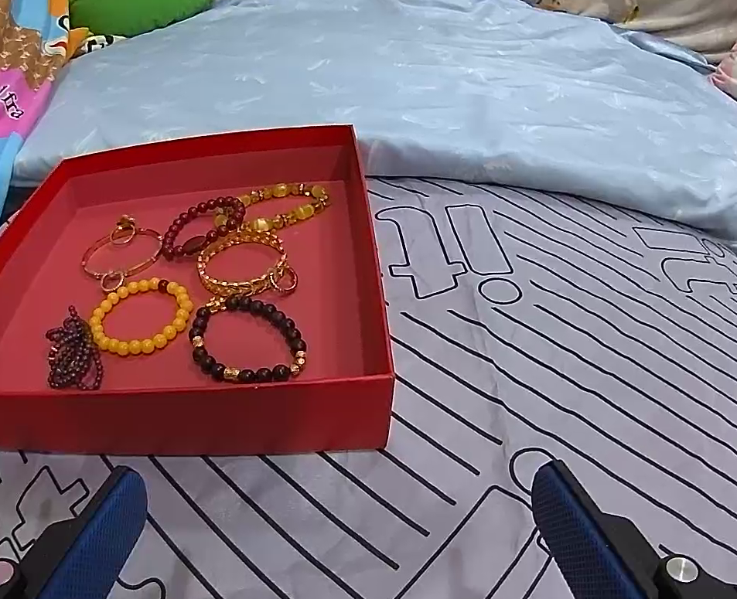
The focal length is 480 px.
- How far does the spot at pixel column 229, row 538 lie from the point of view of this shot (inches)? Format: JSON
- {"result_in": 6.5}
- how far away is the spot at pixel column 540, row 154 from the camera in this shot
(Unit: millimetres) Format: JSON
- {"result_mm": 349}
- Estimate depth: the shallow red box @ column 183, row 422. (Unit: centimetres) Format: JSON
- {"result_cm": 17.1}
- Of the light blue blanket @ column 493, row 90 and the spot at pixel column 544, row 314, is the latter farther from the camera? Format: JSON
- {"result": false}
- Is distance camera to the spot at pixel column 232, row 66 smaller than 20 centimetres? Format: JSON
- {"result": false}
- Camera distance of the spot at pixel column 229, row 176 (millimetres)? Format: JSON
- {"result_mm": 353}
